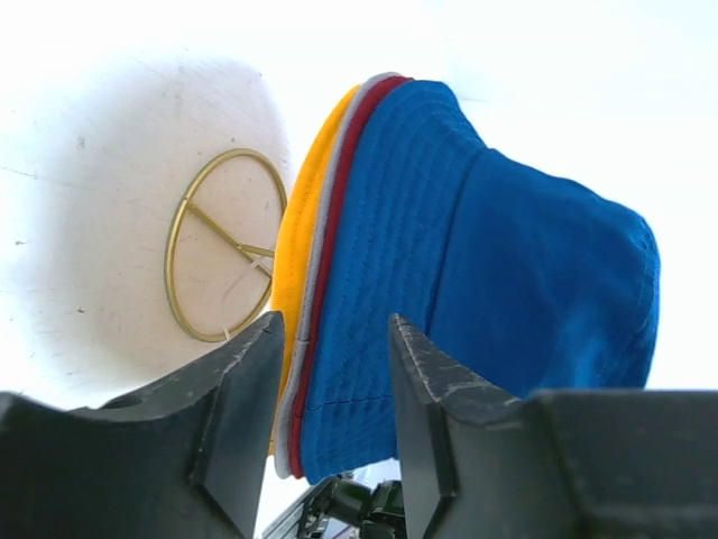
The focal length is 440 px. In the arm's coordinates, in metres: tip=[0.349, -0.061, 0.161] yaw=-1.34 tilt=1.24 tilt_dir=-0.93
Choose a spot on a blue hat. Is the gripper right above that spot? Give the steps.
Blue hat: pixel (524, 272)
Going straight down, the gripper lands at: (41, 256)
Error right in the picture ≈ 0.087 m
Error up in the picture ≈ -0.012 m
Picture right, in the arm's axes = (cos(yaw), sin(yaw)) = (cos(-1.34), sin(-1.34)) = (0.229, -0.973)
Picture up, in the arm's axes = (-sin(yaw), cos(yaw)) = (0.973, 0.229)
Move = error right × picture right + error up × picture up = 0.087 × (0.229, -0.973) + (-0.012) × (0.973, 0.229) = (0.008, -0.087) m
Goal = tip + move = (0.349, -0.061) + (0.008, -0.087) = (0.357, -0.148) m
Distance to move = √(0.008² + (-0.087)²) = 0.087 m
Lined up (within 0.02 m)? 0.087 ≥ 0.02, so no
